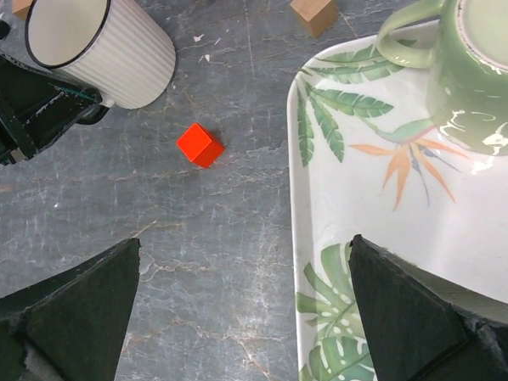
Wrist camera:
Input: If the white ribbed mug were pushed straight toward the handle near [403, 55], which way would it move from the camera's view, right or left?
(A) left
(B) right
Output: B
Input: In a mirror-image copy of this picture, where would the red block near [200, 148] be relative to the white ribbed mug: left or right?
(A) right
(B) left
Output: B
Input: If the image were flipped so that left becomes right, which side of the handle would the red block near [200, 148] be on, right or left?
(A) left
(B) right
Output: B
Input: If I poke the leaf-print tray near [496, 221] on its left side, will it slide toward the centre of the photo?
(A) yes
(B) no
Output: B
